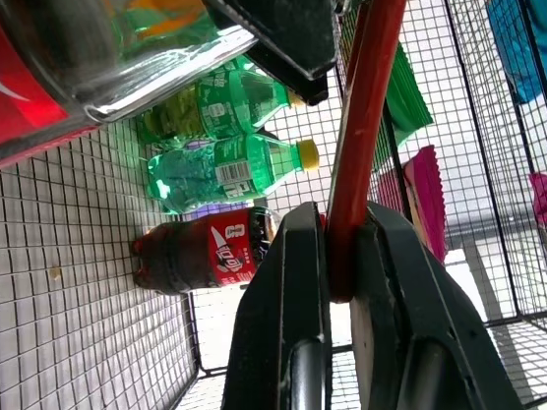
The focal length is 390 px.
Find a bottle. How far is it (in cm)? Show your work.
Position in the image: (237, 168)
Edges: (225, 139), (239, 201)
Span in pixels = sqrt((239 - 225)^2 + (201 - 139)^2) = 64 px
Actual span: about 5.8 cm
Depth = focal length * actual span / span in pixels = 390 * 5.8 / 64 = 35.3 cm
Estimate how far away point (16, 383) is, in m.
0.172
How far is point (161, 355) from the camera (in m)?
0.325
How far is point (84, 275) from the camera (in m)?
0.237
